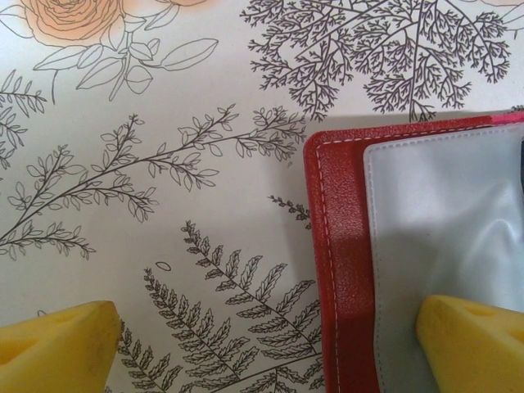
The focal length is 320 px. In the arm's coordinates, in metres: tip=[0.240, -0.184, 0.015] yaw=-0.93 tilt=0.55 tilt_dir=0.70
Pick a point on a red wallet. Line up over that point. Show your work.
Red wallet: pixel (333, 153)
Spot straight below the gripper: (271, 309)
Offset right in the image: about 0.018 m
Offset up in the image: about 0.045 m
Image right, in the arm's axes = (cos(yaw), sin(yaw)) = (cos(-0.93), sin(-0.93)) = (0.598, -0.802)
Image up, in the arm's axes = (-sin(yaw), cos(yaw)) = (0.802, 0.598)
Move = offset right * image right + offset up * image up = 0.018 * (0.598, -0.802) + 0.045 * (0.802, 0.598) = (0.047, 0.012) m
Goal = tip + move = (0.240, -0.184) + (0.047, 0.012) = (0.287, -0.172) m
Length of the move = sqrt(0.047^2 + 0.012^2) = 0.049 m
Already lined up (within 0.02 m)? 0.049 >= 0.02, so no
